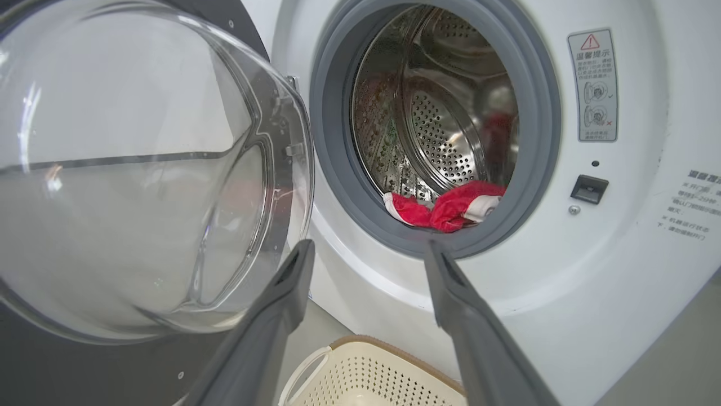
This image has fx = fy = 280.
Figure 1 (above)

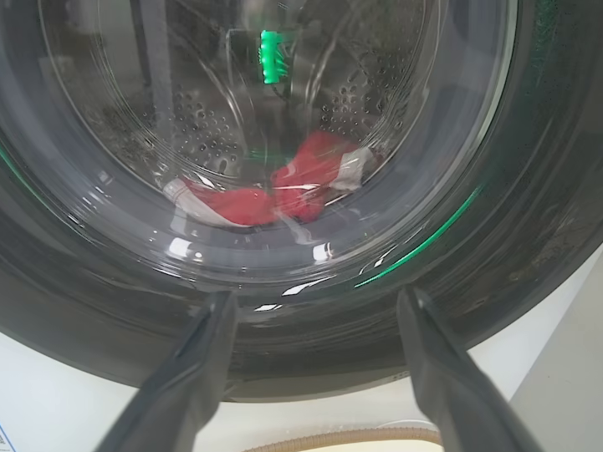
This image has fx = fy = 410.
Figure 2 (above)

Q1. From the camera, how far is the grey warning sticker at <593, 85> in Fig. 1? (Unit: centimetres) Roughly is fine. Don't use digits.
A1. Twenty-one centimetres.

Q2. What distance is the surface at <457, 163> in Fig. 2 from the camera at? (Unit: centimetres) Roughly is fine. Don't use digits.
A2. Thirty centimetres.

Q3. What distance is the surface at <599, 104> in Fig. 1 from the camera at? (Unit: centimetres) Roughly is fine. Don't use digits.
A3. Twenty-one centimetres.

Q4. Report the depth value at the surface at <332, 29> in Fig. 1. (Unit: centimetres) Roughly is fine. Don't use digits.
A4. Thirty-four centimetres.

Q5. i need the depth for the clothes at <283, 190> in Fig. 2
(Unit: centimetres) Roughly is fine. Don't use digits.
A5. Thirty-eight centimetres.

